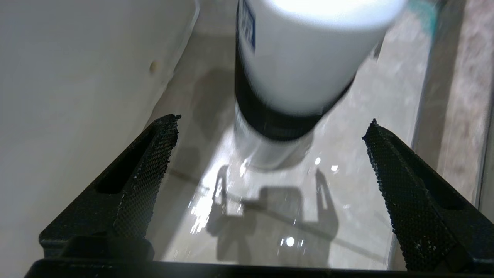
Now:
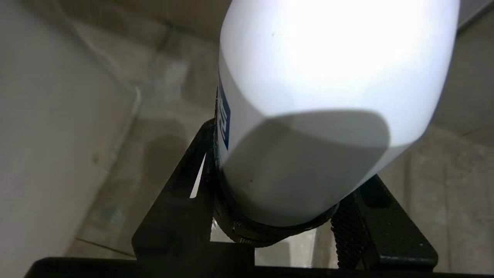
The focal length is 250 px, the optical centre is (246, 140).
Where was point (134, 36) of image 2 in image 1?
out of view
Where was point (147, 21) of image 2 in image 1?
out of view
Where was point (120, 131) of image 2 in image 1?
[177, 44]
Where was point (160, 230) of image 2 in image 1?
on the gripper
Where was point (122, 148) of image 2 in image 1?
[178, 65]
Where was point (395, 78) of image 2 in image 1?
out of view
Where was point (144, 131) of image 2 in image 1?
[203, 47]
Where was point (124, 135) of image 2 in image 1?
[180, 50]
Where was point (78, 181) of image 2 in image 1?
[133, 90]
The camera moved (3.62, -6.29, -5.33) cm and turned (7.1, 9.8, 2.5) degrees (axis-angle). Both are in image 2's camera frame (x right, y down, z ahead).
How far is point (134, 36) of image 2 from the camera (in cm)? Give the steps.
In image 1: out of view, so can't triangulate
Depth by eye ≈ 43.0 cm
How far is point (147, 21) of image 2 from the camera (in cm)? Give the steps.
In image 1: out of view, so can't triangulate
Depth by eye ≈ 44.7 cm
